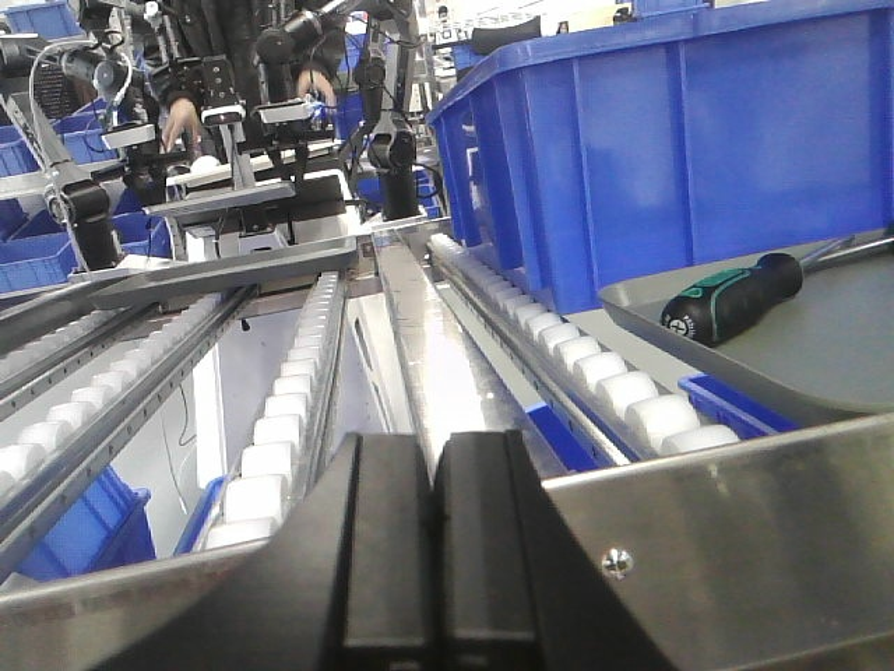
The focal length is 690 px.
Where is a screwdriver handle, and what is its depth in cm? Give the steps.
Pixel: (729, 298)
Edge pixels: (719, 271), (747, 327)
Size in pixels = √((747 - 719)² + (327 - 271)²) = 63 px
True size ≈ 3.1 cm
Depth = focal length × true size / size in pixels = 690 × 3.1 / 63 = 34.0 cm
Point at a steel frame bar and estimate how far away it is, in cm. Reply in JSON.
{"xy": [755, 547], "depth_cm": 19.0}
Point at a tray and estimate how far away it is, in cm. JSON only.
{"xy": [838, 336], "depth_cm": 32.6}
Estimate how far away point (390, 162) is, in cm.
130.9
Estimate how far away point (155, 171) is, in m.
1.138
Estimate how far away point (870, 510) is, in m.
0.190
